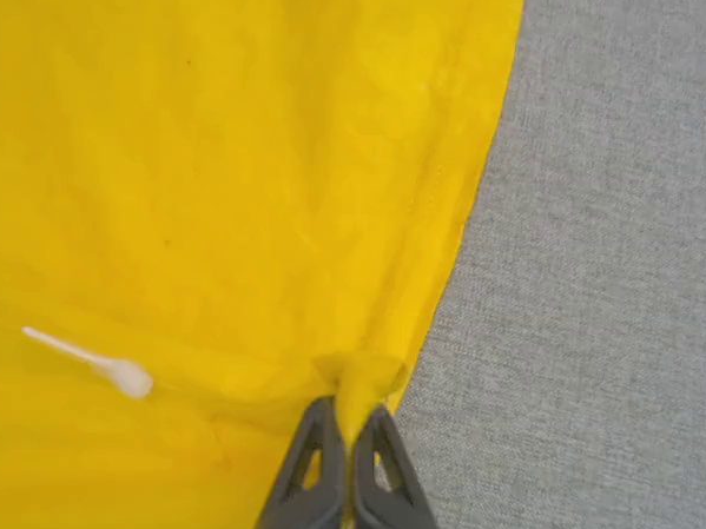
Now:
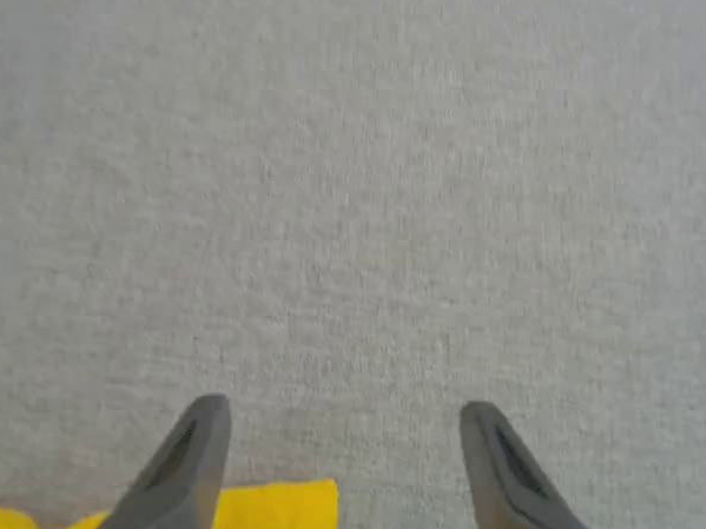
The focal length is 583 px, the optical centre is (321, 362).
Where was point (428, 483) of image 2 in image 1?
[609, 42]
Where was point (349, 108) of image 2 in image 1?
out of view
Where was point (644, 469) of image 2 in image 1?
out of view
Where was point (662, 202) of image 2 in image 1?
out of view
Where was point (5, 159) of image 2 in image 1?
out of view
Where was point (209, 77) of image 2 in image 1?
out of view
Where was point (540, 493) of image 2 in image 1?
on the gripper
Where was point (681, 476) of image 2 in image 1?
out of view
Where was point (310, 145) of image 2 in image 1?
out of view
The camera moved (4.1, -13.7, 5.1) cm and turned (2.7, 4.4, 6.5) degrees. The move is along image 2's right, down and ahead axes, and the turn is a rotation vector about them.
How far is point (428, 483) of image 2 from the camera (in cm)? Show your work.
Same point in image 1: (609, 42)
Lens distortion: too large to triangulate
Depth ≈ 14.9 cm
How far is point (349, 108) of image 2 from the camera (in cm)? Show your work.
Same point in image 1: out of view, so can't triangulate
Depth ≈ 18.8 cm
